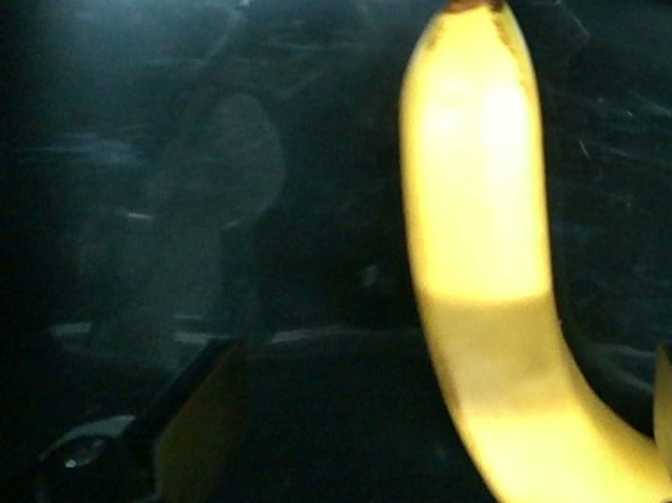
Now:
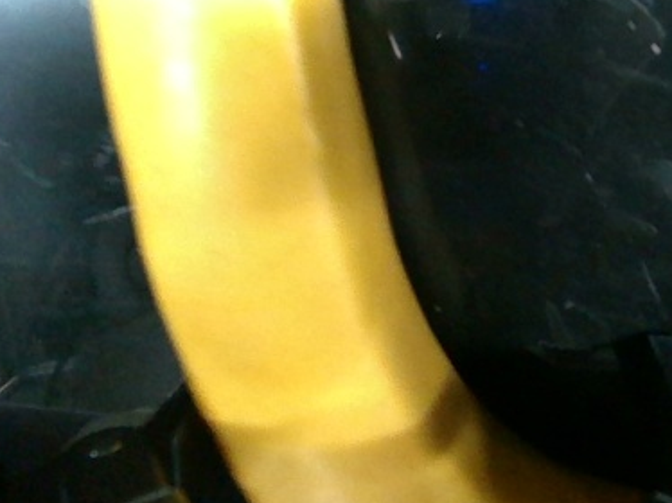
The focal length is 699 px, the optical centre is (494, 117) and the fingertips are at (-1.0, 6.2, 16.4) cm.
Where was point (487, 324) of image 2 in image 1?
[589, 333]
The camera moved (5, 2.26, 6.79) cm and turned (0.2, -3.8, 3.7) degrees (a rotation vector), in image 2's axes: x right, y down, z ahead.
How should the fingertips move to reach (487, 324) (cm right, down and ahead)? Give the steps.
Match in image 1: (589, 333)
Lens distortion: small
With the camera's turn undone = (589, 333) rotated by (-0.2, 3.8, -3.7) degrees = (651, 330)
Parallax in x = 651 - 487 = 164 px
Pixels from centre = 651 - 494 = 157 px
Depth = (focal length * move right - pixels from centre * move ahead) / parallax = (699 * 5 - 157 * 6.79) / 164 = (3495 - 1066.03) / 164 = 2428.97 / 164 = 14.8 cm
Right of the camera = (x - centre x) * depth / focal length = (487 - 494) * 14.8 / 699 = -0.1 cm
Down from the camera = (y - centre y) * depth / focal length = (324 - 117) * 14.8 / 699 = 4.4 cm
From the fingertips = (right, down, depth) - fingertips = (-0.1, 4.4, 14.8) - (-1.0, 6.2, 16.4) = (0.9, -1.8, -1.6) cm
Between the fingers? no
